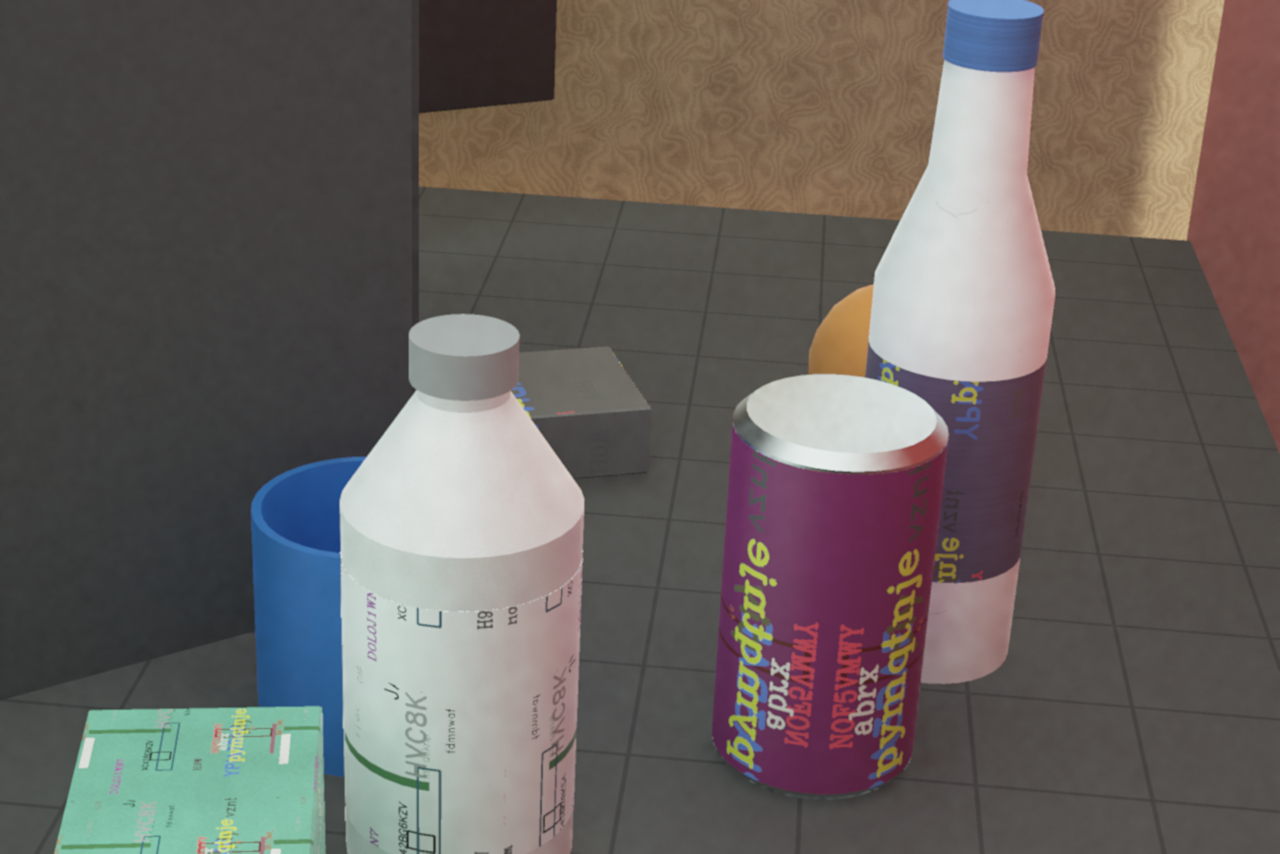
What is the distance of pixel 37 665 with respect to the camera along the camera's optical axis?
2.345ft

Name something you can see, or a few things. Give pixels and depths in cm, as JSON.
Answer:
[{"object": "can", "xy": [826, 583], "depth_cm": 64.2}]

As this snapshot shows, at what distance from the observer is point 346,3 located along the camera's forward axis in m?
0.687

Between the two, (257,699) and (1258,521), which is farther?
(1258,521)

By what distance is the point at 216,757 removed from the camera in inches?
22.11

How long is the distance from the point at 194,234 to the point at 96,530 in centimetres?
10.5

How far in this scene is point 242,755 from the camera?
0.563 metres

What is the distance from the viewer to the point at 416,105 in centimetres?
72.0

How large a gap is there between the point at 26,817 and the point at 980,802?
297 mm

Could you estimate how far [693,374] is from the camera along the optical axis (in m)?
0.985

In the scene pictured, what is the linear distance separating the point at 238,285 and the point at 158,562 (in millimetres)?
100

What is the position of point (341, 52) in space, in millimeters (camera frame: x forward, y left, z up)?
(693, 97, 121)

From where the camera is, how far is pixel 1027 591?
81.0cm

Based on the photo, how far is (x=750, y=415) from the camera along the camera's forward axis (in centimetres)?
65.0

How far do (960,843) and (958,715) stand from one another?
7.4 cm

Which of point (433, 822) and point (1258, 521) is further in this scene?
point (1258, 521)

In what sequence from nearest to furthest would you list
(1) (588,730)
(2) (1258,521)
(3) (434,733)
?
1. (3) (434,733)
2. (1) (588,730)
3. (2) (1258,521)

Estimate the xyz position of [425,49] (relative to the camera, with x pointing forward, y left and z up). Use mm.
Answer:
(1065, 107, 188)
